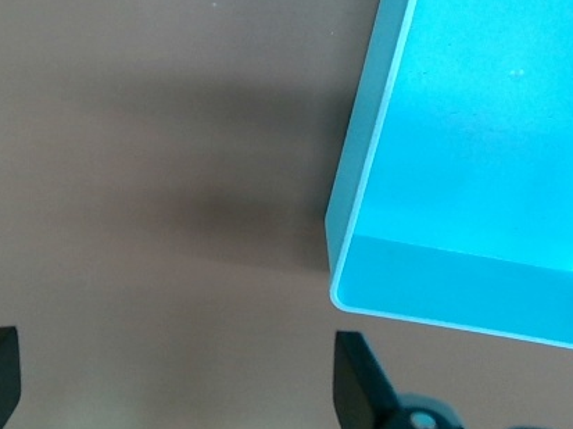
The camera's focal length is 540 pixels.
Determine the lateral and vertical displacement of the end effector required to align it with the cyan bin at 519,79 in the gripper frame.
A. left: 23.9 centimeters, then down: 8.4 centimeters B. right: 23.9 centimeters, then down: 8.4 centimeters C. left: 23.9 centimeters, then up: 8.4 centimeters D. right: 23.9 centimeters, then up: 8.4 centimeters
D
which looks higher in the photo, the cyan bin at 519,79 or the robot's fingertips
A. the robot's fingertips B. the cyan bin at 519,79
B
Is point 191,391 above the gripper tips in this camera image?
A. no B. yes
A
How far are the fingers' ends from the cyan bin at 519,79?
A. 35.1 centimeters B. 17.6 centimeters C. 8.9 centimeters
A
